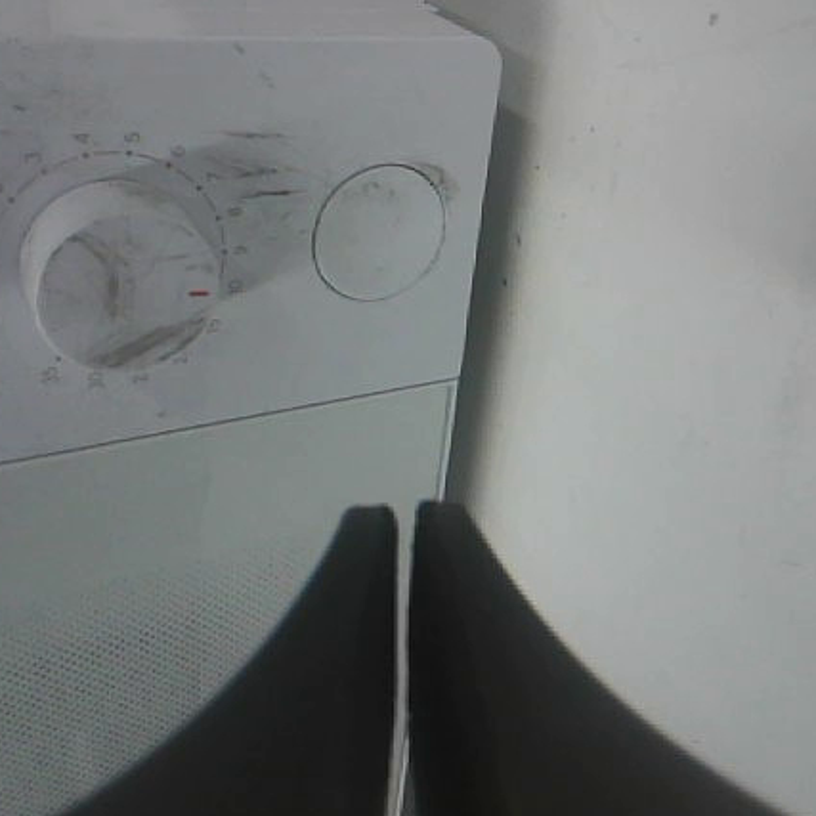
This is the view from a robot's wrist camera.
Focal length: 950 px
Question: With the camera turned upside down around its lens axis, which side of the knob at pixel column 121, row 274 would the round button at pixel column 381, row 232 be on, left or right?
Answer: left

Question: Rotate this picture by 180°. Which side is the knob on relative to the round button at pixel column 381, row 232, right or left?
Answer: right

